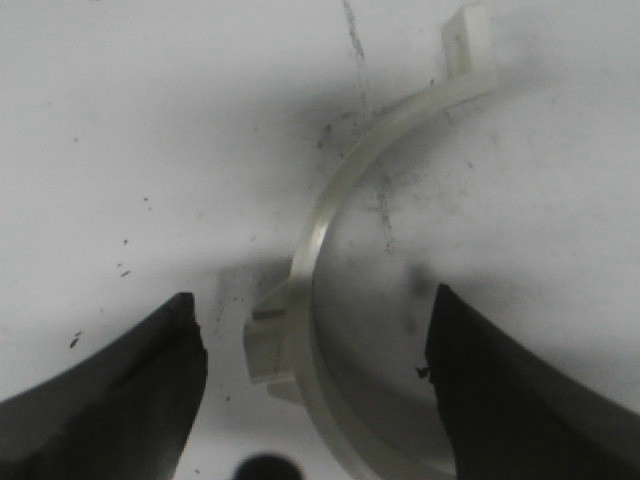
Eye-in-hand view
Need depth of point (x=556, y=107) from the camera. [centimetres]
13.6 centimetres

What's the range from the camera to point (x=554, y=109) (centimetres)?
13.6 centimetres

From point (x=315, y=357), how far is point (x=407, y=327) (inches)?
1.2 inches

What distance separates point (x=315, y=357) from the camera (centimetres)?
12.9 centimetres

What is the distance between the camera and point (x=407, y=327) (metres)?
0.142 metres

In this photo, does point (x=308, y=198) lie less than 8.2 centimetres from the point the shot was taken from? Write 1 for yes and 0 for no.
0

